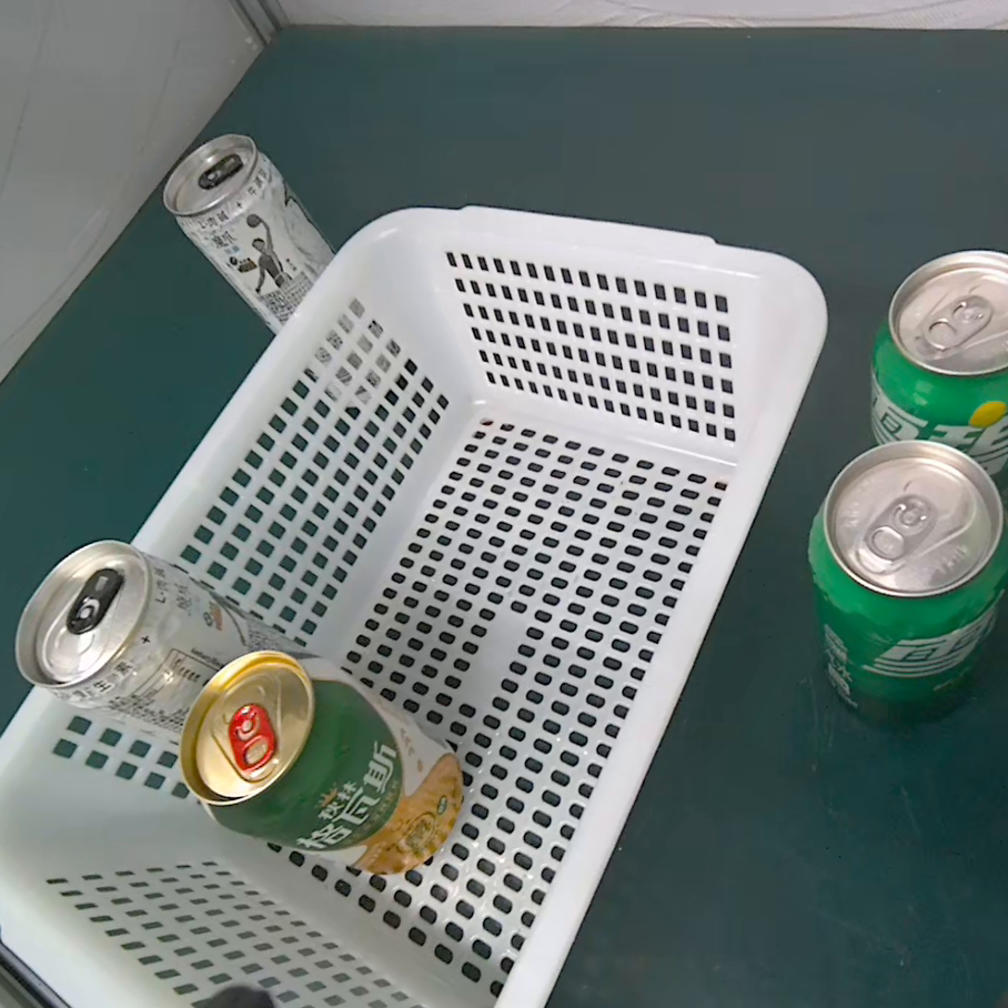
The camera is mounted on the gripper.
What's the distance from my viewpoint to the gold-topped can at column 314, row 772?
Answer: 265 mm
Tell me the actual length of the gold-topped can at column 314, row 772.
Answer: 122 mm
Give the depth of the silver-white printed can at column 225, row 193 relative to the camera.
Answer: 390 mm
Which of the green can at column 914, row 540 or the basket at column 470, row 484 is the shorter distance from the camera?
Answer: the green can
